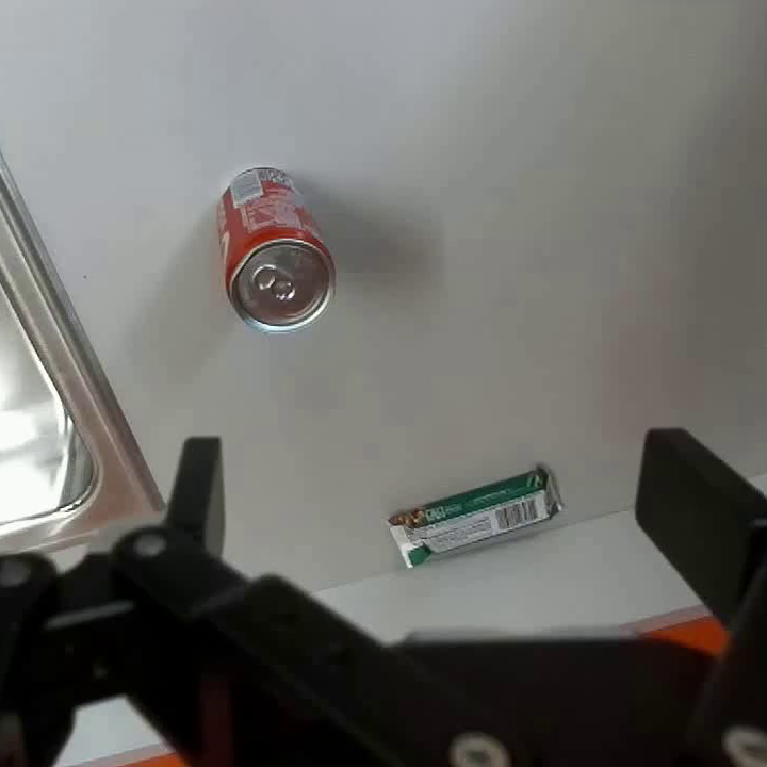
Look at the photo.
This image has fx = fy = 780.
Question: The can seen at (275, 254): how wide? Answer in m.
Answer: ~0.050 m

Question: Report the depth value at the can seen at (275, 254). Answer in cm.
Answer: ~38.3 cm

